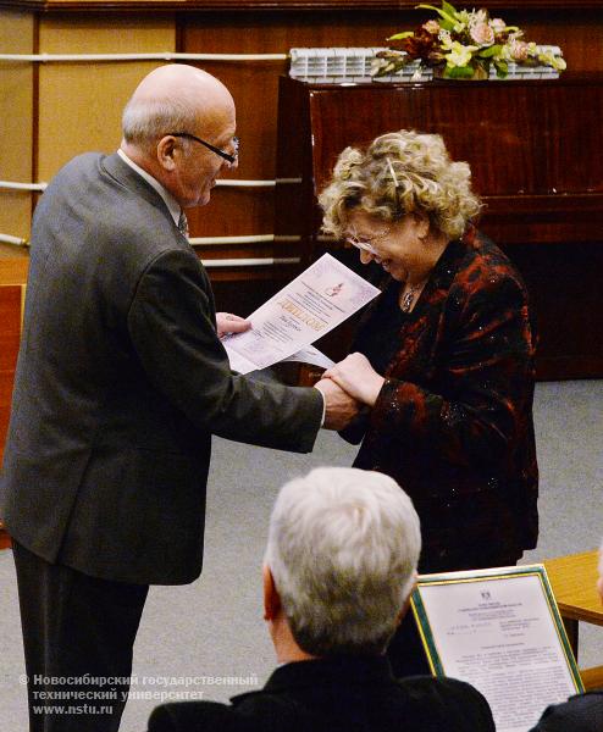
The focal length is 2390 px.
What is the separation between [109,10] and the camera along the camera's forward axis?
33.9ft

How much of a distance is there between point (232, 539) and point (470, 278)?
3.72 meters

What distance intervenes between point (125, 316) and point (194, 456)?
0.36m

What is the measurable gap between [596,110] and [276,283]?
1677mm

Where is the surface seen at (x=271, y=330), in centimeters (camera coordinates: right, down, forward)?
(-6, -8, 518)

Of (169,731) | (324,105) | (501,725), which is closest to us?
(169,731)

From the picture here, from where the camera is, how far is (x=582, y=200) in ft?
35.6

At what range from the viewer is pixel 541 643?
4.28 metres

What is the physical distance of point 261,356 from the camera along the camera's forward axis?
5.07 meters

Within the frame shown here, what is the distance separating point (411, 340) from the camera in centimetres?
473

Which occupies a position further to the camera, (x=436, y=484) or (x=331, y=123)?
(x=331, y=123)

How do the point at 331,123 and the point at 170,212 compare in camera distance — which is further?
the point at 331,123

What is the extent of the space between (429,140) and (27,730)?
198 centimetres

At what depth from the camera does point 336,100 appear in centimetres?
1022

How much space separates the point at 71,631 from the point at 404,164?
1109 mm

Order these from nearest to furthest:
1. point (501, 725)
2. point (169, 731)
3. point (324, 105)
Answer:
point (169, 731), point (501, 725), point (324, 105)

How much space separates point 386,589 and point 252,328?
2380 mm

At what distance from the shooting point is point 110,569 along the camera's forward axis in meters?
4.46

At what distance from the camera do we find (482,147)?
1058cm

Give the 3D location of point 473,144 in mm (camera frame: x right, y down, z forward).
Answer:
(757, -978, 10547)

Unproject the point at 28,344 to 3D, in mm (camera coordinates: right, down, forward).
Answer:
(-517, -40, 4528)

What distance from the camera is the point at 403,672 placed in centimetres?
483
